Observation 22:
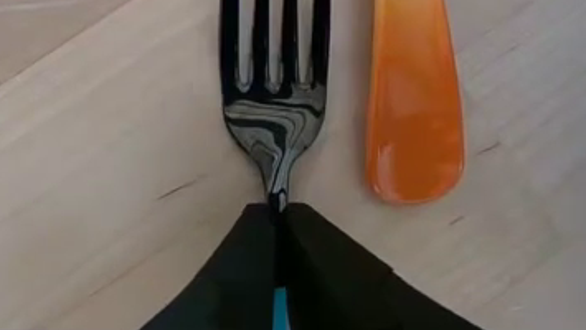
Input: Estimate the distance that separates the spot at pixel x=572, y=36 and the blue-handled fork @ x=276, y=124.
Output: 66 mm
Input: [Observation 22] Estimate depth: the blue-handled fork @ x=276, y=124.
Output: 110 mm
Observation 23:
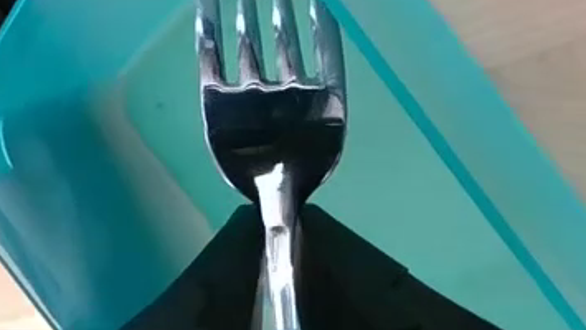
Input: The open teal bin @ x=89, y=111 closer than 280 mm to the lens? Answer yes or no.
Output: yes
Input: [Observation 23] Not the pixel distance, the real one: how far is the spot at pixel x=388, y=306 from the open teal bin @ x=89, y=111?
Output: 147 mm
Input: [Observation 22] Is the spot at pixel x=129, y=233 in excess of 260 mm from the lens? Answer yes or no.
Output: no
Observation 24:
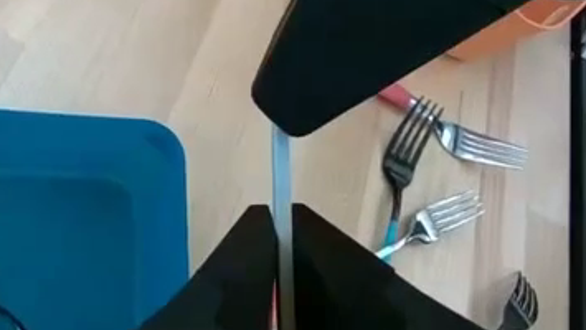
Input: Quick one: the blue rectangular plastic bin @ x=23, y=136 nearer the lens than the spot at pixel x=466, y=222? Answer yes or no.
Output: yes
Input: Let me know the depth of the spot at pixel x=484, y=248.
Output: 406 mm
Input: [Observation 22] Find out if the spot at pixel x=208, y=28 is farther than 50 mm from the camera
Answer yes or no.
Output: yes
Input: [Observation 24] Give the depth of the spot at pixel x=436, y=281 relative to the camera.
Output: 376 mm
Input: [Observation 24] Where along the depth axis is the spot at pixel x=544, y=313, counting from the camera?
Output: 413 mm
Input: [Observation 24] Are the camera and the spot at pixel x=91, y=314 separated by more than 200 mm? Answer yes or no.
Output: yes
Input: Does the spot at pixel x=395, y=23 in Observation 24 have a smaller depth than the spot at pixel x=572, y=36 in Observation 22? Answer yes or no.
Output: yes
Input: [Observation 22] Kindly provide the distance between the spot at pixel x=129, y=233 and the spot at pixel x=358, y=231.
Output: 47 mm
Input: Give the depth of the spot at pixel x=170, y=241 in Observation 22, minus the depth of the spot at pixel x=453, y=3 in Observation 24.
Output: 31 mm
